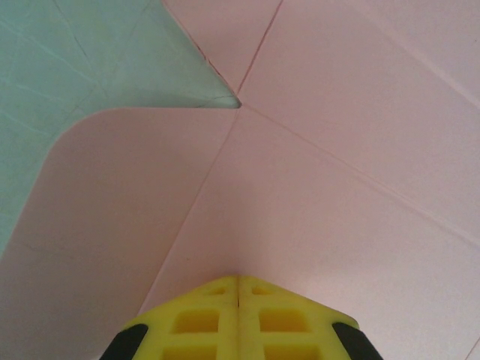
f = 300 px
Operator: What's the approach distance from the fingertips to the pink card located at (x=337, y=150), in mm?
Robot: 19 millimeters
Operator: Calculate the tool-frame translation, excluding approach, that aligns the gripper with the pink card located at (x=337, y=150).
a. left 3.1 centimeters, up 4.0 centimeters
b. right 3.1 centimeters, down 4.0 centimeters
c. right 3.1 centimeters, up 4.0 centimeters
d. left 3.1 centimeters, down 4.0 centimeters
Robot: c.
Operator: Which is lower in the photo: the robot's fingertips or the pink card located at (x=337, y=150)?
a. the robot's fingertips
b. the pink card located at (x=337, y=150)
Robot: a.
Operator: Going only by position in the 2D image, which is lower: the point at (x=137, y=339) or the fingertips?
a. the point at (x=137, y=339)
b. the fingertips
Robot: a.
